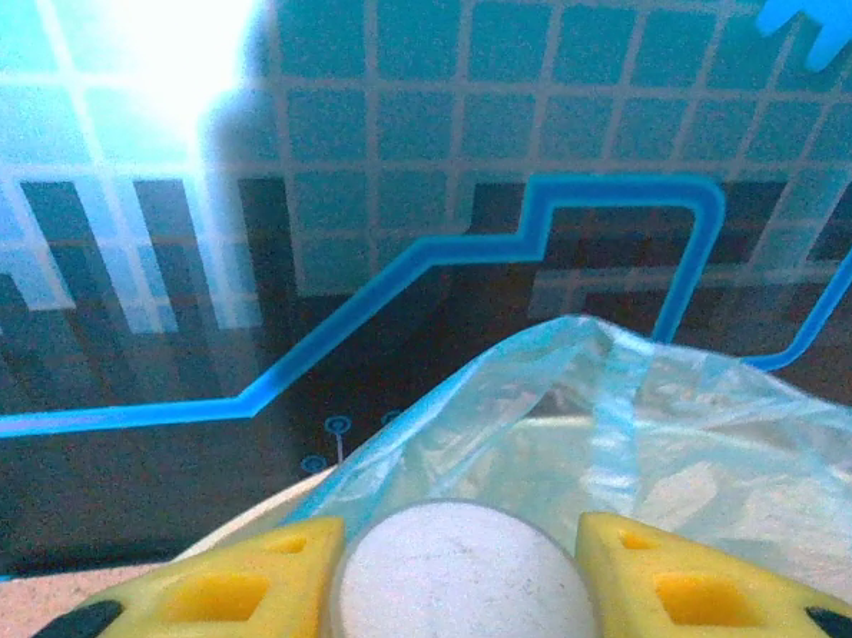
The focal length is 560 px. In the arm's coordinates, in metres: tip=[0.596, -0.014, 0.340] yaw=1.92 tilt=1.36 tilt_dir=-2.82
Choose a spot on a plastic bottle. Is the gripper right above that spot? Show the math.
Plastic bottle: at (464, 615)
Spot straight below the gripper: (457, 547)
Error right in the image: about 0.000 m
Error up in the image: about -0.017 m
Image right, in the arm's axes = (cos(yaw), sin(yaw)) = (cos(1.92), sin(1.92)) = (-0.342, 0.940)
Image up, in the arm's axes = (-sin(yaw), cos(yaw)) = (-0.940, -0.342)
Move = error right * image right + error up * image up = 0.000 * (-0.342, 0.940) + (-0.017) * (-0.940, -0.342) = (0.016, 0.006) m
Target = tip + move = (0.596, -0.014) + (0.016, 0.006) = (0.612, -0.008) m
Length of the move = sqrt(0.016^2 + 0.006^2) = 0.017 m
Lined up (within 0.02 m)? 0.017 < 0.02, so yes
